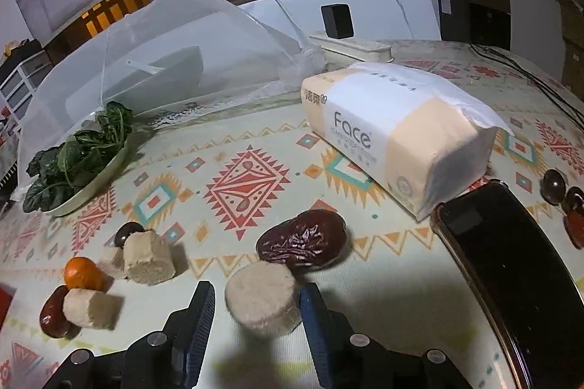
width of the dark date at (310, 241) less than 1 centimeter? (Y/N) N
I need the dark date at the pale cut chunk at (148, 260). Do I move it left or right in the picture? left
